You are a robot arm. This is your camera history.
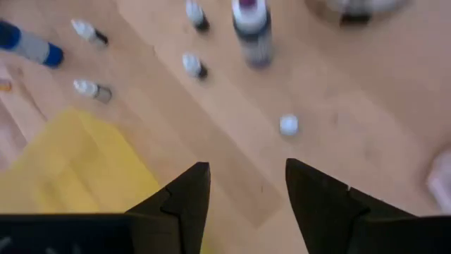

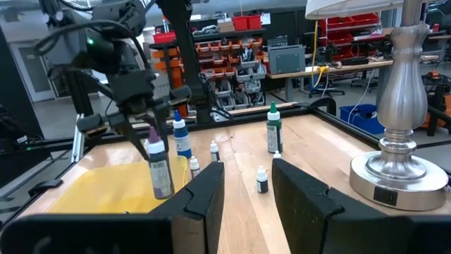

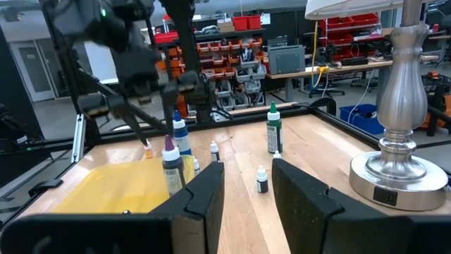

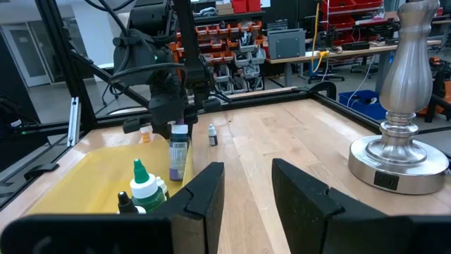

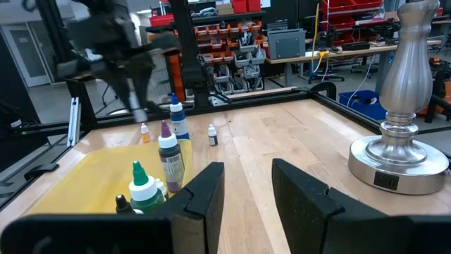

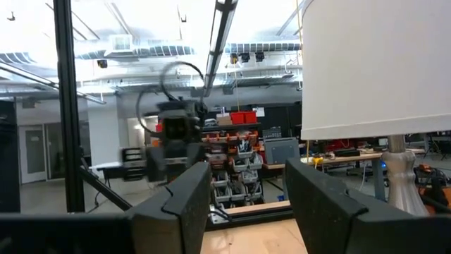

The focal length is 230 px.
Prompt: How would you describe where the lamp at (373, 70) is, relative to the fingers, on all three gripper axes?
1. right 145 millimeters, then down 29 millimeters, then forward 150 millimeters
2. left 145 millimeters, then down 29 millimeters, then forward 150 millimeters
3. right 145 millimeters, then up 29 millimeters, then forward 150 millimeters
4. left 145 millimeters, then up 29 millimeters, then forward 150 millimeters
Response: 3

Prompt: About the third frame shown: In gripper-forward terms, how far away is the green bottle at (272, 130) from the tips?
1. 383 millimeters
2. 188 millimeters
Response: 1

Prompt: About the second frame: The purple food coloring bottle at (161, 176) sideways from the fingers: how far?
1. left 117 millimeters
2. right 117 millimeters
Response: 1

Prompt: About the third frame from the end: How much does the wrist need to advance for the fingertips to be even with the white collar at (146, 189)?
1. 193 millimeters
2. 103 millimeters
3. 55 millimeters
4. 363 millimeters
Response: 2

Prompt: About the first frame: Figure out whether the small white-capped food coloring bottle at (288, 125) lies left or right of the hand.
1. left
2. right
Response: 2

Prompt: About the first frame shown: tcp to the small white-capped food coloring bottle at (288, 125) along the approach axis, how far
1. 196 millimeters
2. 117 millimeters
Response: 2

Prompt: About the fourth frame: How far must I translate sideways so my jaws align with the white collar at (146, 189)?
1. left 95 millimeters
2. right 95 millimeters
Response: 1

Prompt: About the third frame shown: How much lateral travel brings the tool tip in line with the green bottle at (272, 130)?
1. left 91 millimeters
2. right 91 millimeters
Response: 2

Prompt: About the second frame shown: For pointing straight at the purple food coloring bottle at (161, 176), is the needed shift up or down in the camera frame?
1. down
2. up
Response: 1

